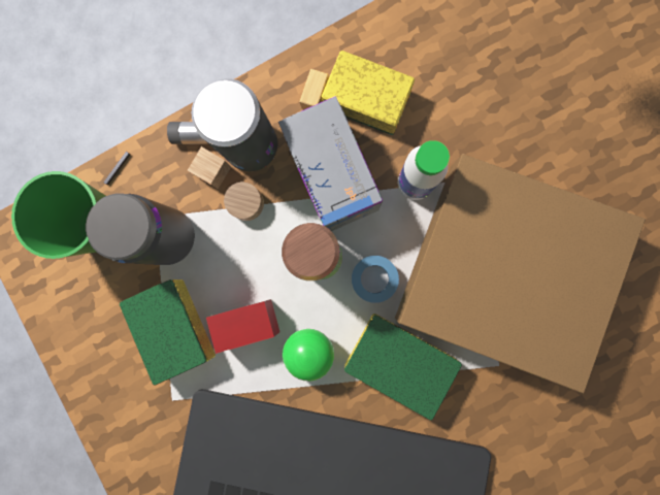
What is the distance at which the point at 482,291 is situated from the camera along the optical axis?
1.653ft

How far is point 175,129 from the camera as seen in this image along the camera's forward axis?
0.566m

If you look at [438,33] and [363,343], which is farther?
[438,33]

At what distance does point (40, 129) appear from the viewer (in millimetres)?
1335

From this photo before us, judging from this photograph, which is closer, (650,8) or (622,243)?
(622,243)

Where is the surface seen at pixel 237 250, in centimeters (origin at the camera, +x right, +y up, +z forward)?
(-10.9, -0.3, 58.1)

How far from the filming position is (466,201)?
1.673ft

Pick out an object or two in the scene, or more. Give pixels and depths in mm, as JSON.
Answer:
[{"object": "sponge", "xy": [368, 92], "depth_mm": 544}, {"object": "ball", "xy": [308, 355], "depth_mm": 514}, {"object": "box", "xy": [331, 164], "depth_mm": 502}, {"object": "block", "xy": [242, 326], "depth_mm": 530}]

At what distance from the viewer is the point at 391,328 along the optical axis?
536 mm

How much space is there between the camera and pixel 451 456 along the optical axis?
54.4 cm

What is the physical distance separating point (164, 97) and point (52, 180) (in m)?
0.895

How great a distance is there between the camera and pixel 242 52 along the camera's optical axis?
51.98 inches

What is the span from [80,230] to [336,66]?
1.171 ft

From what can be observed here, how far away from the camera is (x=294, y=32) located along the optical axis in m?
1.317

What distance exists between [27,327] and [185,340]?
21.0cm

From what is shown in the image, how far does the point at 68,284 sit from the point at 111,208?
18.5 cm

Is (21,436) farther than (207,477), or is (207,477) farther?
(21,436)

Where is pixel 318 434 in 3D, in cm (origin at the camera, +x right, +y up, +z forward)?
(-1.3, -21.0, 55.2)
